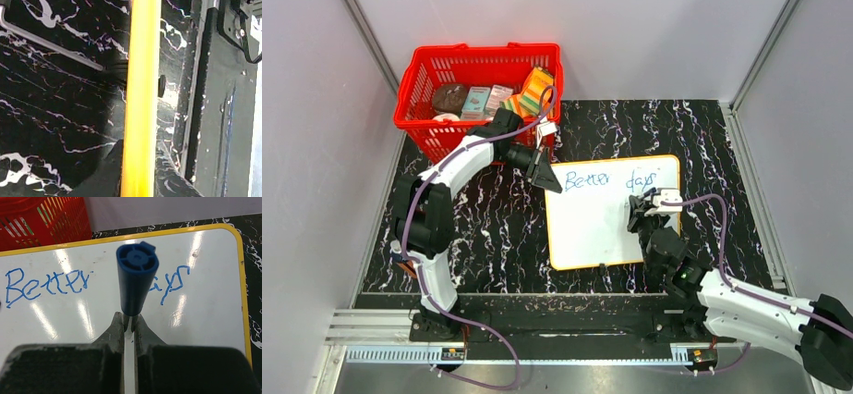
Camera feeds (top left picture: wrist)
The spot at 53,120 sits 12.6 inches from the camera.
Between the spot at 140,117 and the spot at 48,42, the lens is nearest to the spot at 140,117.
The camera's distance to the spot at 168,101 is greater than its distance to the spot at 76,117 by 3.5 inches.
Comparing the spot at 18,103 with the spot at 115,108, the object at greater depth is the spot at 115,108.
